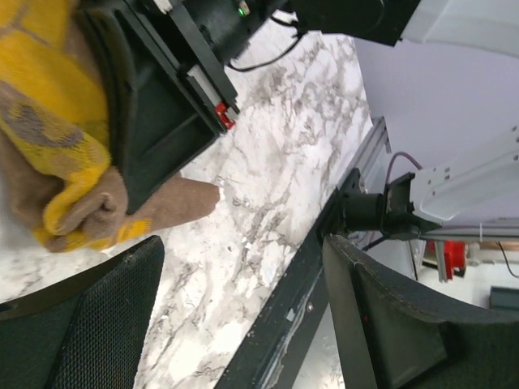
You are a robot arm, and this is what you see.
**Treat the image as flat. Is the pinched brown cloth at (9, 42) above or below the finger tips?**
In the image, the pinched brown cloth at (9, 42) is above the finger tips.

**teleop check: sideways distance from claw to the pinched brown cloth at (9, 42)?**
The side offset from the fingertips to the pinched brown cloth at (9, 42) works out to 12.3 centimeters left.

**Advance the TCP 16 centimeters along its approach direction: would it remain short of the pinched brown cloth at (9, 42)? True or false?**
False

